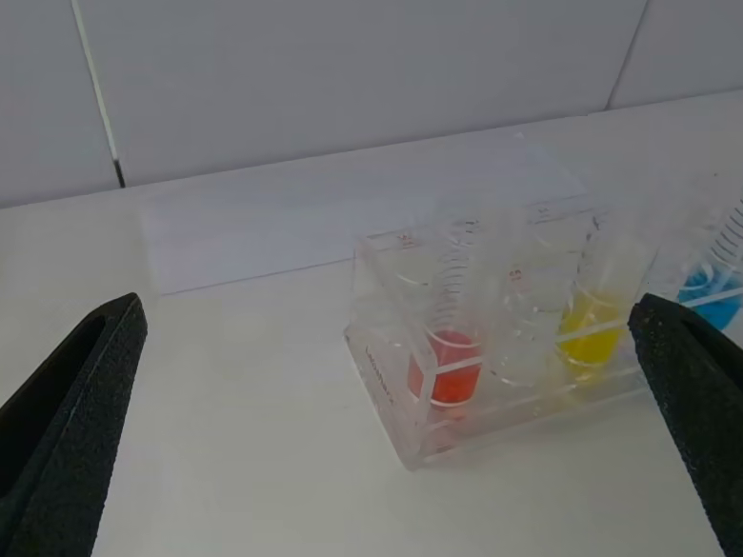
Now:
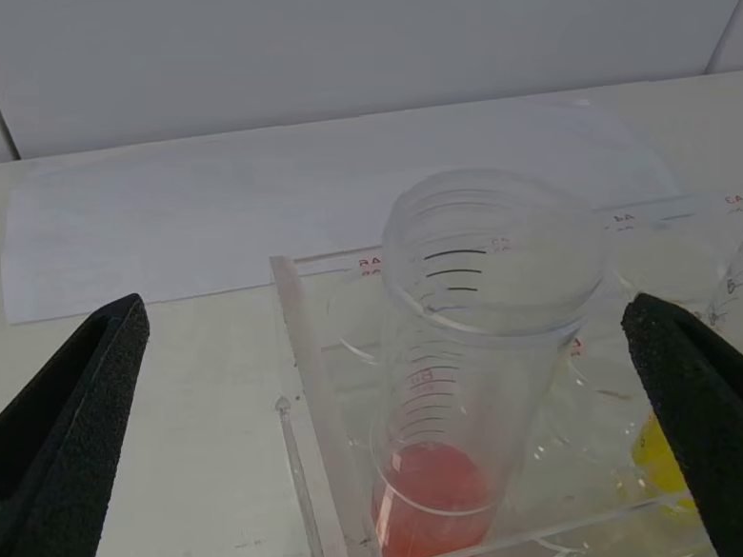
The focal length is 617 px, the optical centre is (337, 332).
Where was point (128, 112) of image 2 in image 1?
[206, 151]
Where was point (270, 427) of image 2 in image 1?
[341, 347]
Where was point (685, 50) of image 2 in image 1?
[589, 94]
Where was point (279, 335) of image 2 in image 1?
[337, 294]
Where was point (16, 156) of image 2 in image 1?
[123, 184]
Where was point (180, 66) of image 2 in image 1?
[245, 118]
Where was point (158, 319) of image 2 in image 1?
[256, 287]
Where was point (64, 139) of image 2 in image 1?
[160, 170]
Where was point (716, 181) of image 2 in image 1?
[611, 186]
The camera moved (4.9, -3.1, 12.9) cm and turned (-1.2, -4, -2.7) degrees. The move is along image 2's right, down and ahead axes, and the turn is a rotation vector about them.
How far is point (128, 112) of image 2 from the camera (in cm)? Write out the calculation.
Same point in image 1: (206, 151)
Lens distortion: small
Corrected for the turn = (206, 151) rotated by (1.2, 4, 2.7) degrees = (259, 134)
Parallax in x = 259 − 128 = 131 px
Pixels from centre = 259 − 337 = -78 px
Depth = (focal length × move right − pixels from centre × move ahead) / parallax = (617 × 4.9 − (-78) × 12.9) / 131 = (3023.3 − (-1006.2)) / 131 = 4029.5 / 131 = 30.8 cm
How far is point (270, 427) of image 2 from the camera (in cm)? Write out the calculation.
Same point in image 1: (341, 347)
Lens distortion: small
Corrected for the turn = (341, 347) rotated by (1.2, 4, 2.7) degrees = (384, 335)
Parallax in x = 384 − 270 = 114 px
Pixels from centre = 384 − 337 = 47 px
Depth = (focal length × move right − pixels from centre × move ahead) / parallax = (617 × 4.9 − 47 × 12.9) / 114 = (3023.3 − 606.3) / 114 = 2417 / 114 = 21.2 cm
